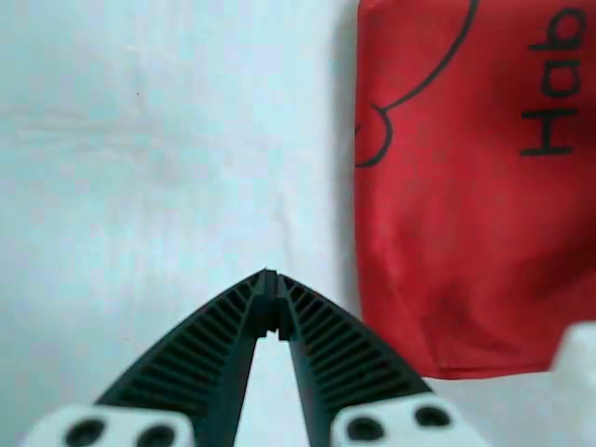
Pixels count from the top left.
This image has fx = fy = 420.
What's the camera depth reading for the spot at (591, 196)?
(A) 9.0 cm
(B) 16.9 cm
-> (B) 16.9 cm
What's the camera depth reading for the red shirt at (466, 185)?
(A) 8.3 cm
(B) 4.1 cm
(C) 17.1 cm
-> (C) 17.1 cm
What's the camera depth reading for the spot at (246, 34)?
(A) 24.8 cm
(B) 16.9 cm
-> (B) 16.9 cm
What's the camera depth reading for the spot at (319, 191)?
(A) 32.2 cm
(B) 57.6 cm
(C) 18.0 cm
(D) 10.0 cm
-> (C) 18.0 cm
